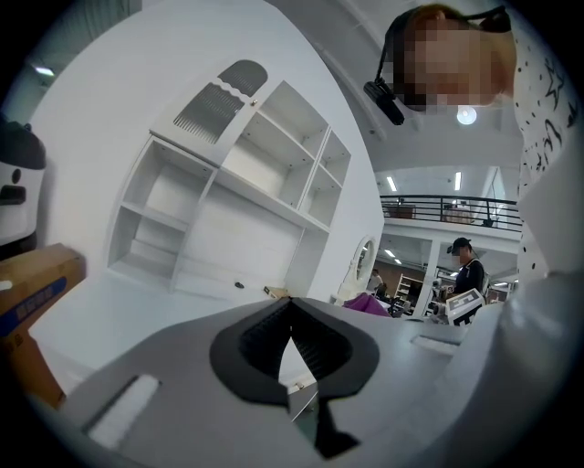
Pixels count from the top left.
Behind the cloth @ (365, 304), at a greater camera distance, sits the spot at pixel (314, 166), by 492 millimetres.
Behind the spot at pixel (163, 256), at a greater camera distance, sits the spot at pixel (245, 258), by 274 millimetres.
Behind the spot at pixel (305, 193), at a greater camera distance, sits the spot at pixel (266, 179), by 116 millimetres.
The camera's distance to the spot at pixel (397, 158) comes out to 3819 millimetres.
